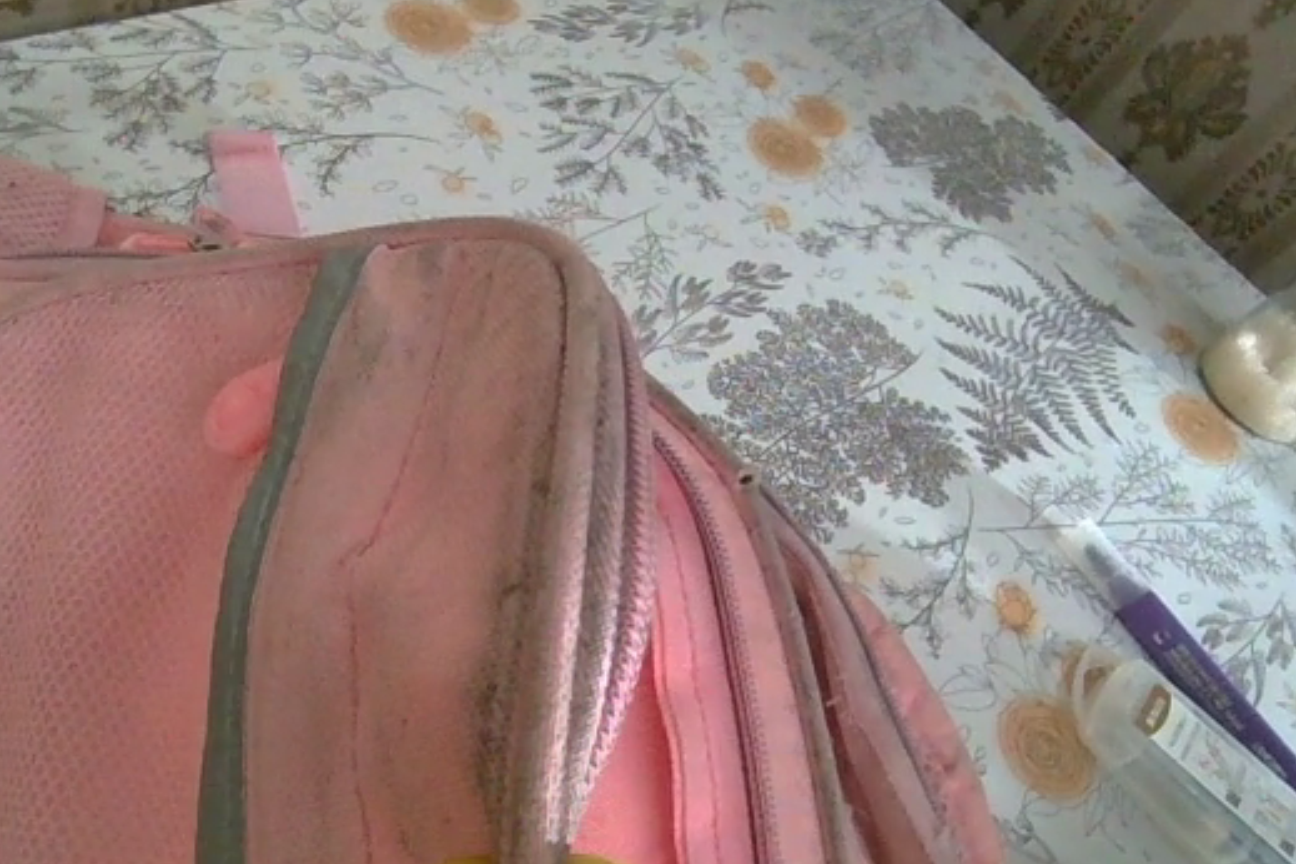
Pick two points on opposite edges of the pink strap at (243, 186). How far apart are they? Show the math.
Actual span ~ 2.7 cm
Edges: (217, 193), (285, 176)
Span in the image = sqrt((285 - 217)**2 + (193 - 176)**2) = 70 px
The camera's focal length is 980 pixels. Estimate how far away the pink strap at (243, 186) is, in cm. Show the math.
Distance = focal length * actual span / span in the image = 980 * 2.7 / 70 = 37.8 cm
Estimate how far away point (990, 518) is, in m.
0.39
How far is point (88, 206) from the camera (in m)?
0.28
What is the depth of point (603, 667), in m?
0.10
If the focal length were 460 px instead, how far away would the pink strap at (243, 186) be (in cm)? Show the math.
Distance = focal length * actual span / span in the image = 460 * 2.7 / 70 = 17.7 cm
